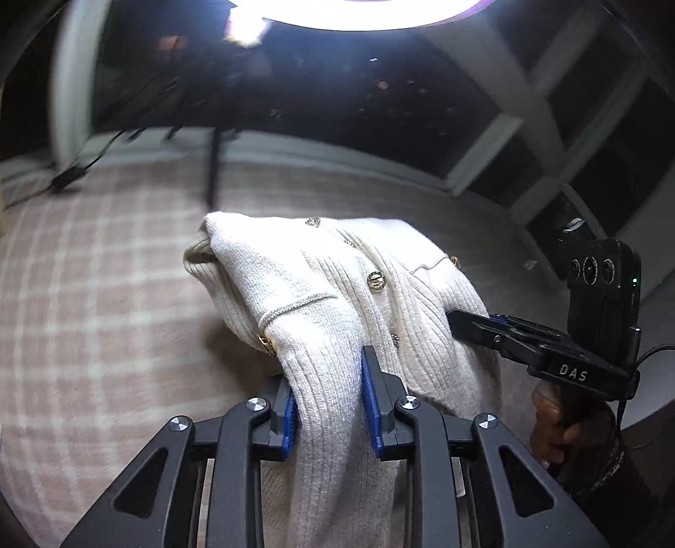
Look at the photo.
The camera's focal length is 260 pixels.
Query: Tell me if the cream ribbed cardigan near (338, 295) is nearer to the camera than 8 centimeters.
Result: nope
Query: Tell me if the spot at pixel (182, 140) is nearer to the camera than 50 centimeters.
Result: yep
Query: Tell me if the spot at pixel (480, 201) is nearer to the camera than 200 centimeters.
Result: yep
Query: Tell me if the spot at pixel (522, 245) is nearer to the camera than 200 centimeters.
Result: yep
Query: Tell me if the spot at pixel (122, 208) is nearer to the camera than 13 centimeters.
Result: nope
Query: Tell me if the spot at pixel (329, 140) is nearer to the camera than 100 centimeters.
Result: yep
